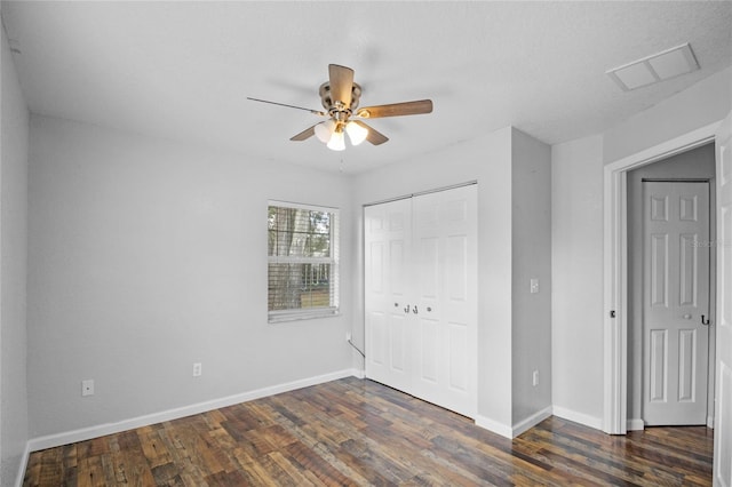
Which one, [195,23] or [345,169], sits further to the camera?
[345,169]

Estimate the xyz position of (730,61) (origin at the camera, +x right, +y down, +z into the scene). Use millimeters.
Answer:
(1949, -976, 2002)

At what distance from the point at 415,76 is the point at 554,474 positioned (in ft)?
8.63

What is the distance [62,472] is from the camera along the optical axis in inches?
95.7

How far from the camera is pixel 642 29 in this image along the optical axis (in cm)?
174

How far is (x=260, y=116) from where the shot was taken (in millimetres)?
2779

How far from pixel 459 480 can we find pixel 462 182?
2315 mm

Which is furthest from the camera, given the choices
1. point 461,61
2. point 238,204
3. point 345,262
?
point 345,262

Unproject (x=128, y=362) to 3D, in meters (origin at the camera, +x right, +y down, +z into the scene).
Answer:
(-1.95, 0.98, 3.07)

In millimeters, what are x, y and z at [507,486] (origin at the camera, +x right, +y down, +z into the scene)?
(860, 1480, 2279)

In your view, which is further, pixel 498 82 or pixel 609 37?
pixel 498 82

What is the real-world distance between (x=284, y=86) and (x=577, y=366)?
3254mm

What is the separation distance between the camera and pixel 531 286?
3.20 m

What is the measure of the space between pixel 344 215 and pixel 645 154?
2.96 metres

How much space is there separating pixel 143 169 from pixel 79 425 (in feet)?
6.79

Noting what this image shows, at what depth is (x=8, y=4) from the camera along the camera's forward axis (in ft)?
5.24

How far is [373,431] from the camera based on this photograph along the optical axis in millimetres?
3021

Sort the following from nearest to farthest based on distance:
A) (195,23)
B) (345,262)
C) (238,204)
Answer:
1. (195,23)
2. (238,204)
3. (345,262)

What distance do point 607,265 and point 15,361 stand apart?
4.19 meters

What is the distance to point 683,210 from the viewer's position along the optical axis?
10.2ft

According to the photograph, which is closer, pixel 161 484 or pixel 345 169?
pixel 161 484

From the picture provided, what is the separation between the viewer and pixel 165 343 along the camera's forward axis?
3248 mm

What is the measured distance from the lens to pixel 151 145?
3.24m
